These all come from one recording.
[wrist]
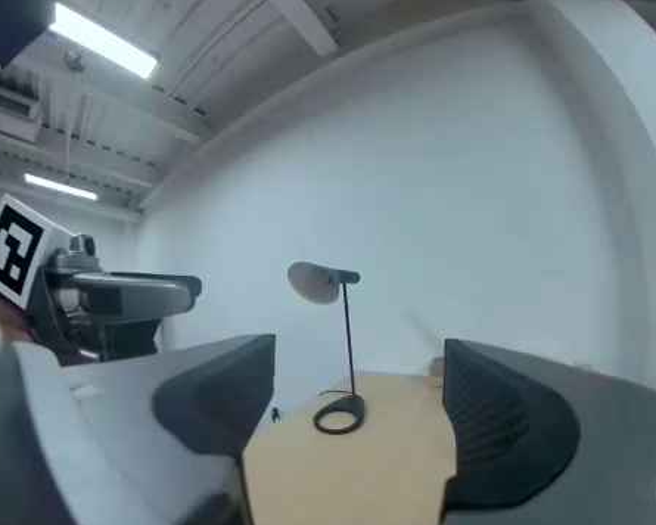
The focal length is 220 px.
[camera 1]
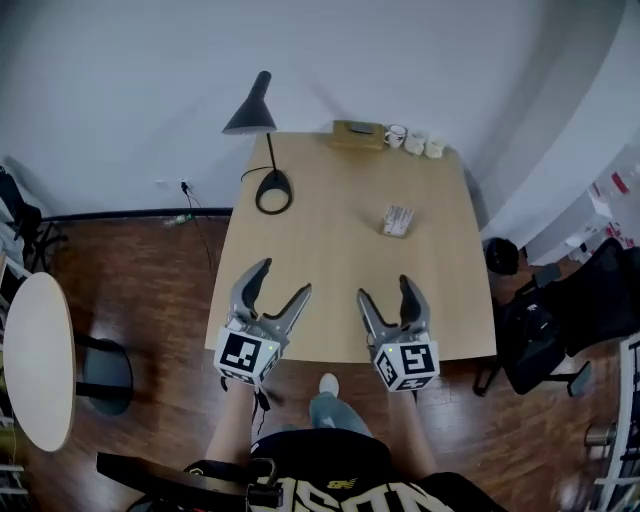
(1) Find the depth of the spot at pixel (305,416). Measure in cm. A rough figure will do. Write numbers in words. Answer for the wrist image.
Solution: Sixty-four centimetres
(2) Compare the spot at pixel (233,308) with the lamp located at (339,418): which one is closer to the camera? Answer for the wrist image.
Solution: The lamp located at (339,418)
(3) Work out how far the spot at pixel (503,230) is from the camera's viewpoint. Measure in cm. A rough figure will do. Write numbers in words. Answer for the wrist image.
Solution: Seventy centimetres
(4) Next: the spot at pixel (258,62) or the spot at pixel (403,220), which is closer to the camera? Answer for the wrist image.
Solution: The spot at pixel (403,220)
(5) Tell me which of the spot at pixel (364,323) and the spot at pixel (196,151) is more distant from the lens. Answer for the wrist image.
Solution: The spot at pixel (196,151)
